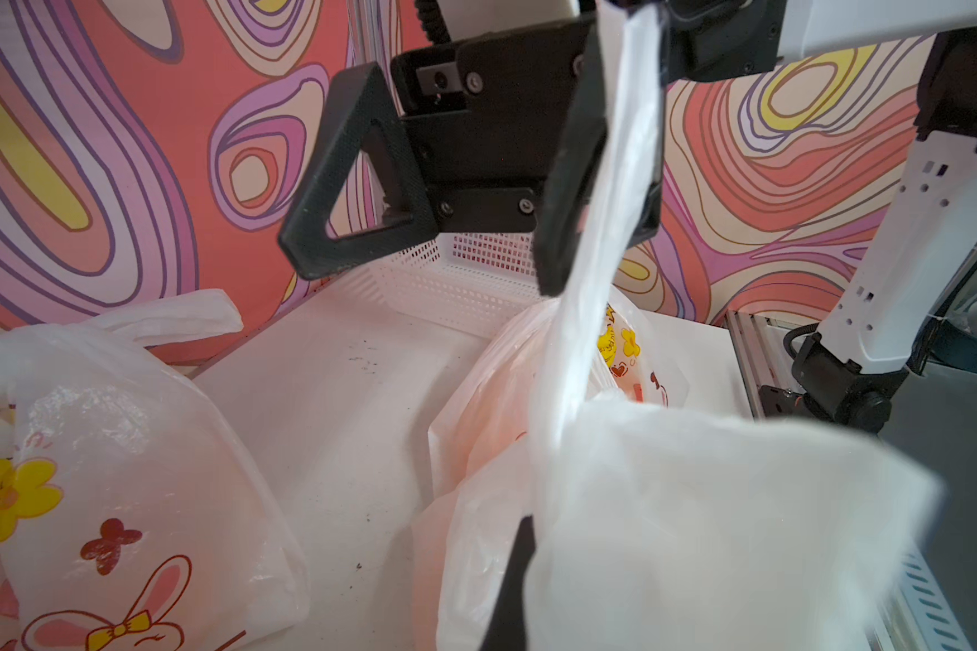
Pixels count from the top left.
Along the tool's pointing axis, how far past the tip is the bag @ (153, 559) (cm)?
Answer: around 8.1 centimetres
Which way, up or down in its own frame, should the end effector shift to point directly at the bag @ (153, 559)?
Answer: down
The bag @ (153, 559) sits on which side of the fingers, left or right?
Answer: left
